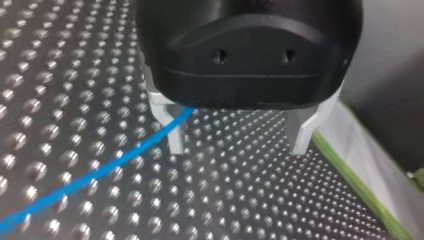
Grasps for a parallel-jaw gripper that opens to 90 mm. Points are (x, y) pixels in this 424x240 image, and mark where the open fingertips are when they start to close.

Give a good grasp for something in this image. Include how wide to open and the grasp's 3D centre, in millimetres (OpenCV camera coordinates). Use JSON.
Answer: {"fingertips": [[117, 137], [151, 177]], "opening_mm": 35, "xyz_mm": [-53, 18, 200]}

